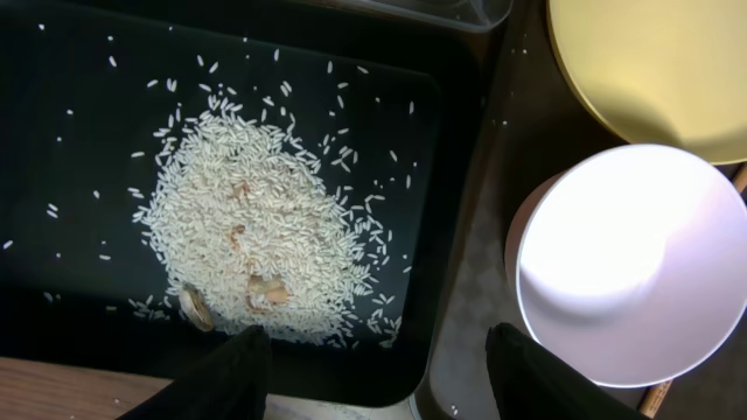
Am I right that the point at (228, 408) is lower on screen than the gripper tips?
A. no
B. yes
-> B.
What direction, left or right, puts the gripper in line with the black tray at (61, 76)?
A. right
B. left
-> B.
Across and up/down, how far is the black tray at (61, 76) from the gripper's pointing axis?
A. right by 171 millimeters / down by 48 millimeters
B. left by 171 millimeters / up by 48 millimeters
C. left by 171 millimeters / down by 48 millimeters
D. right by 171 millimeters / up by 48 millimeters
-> B.
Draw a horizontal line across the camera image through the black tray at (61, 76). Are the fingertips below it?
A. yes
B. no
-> A.
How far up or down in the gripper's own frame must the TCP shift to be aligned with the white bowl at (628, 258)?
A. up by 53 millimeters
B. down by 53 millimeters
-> B.
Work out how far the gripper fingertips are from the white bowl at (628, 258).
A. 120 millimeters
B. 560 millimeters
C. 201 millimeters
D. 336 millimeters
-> C.
